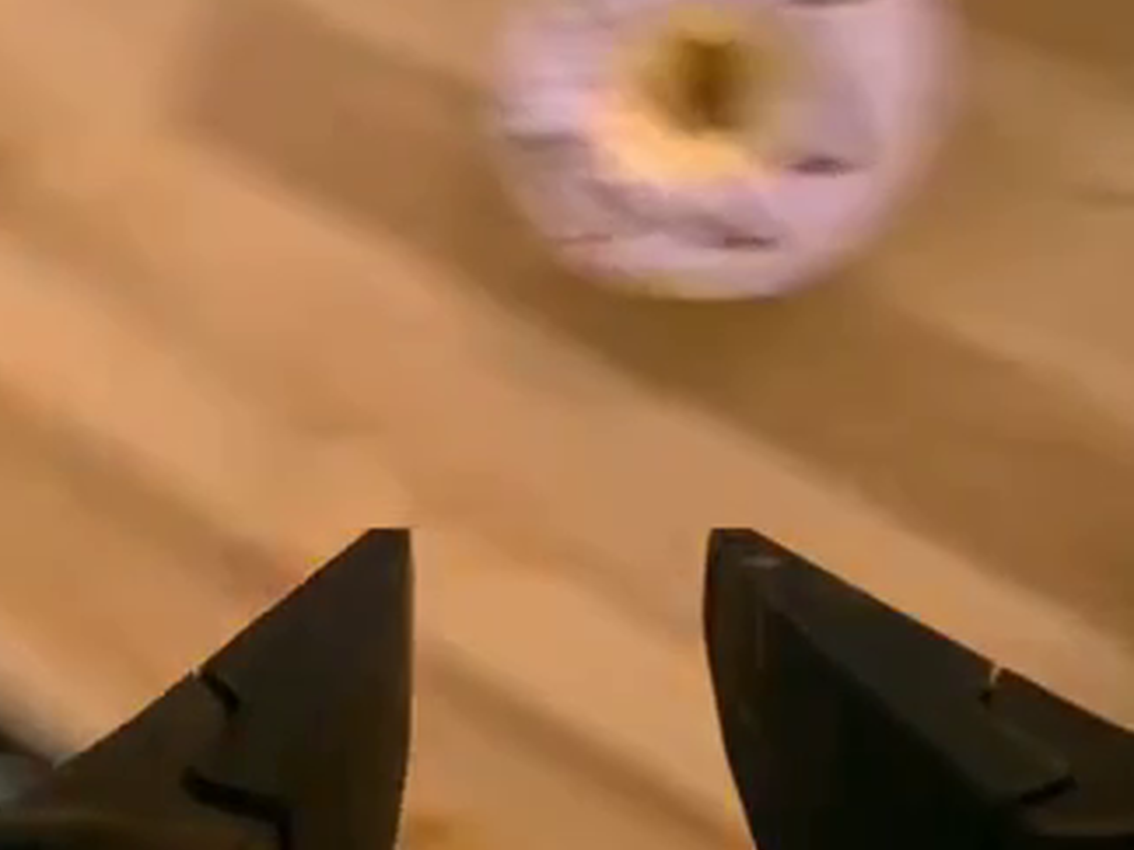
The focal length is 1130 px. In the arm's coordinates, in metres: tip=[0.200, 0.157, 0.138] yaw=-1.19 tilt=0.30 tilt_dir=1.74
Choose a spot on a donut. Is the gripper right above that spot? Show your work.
Donut: at (729, 29)
Where the gripper would land: (694, 296)
Gap right in the picture: about 0.003 m
Gap up in the picture: about 0.051 m
Picture right, in the arm's axes = (cos(yaw), sin(yaw)) = (cos(-1.19), sin(-1.19)) = (0.372, -0.928)
Picture up, in the arm's axes = (-sin(yaw), cos(yaw)) = (0.928, 0.372)
Move = gap right * picture right + gap up * picture up = 0.003 * (0.372, -0.928) + 0.051 * (0.928, 0.372) = (0.048, 0.016) m
Target = tip + move = (0.200, 0.157) + (0.048, 0.016) = (0.248, 0.173) m
Length of the move = sqrt(0.048^2 + 0.016^2) = 0.051 m
Lined up (within 0.02 m)? 0.051 >= 0.02, so no
